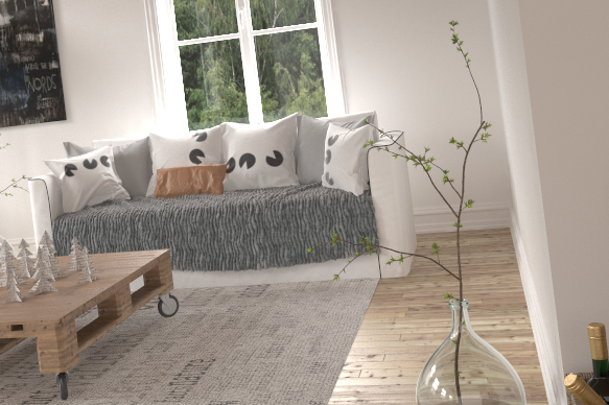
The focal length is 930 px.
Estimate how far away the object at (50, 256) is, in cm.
382.1
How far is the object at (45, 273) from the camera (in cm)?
357.5
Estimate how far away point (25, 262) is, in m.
3.901
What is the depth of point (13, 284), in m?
3.431
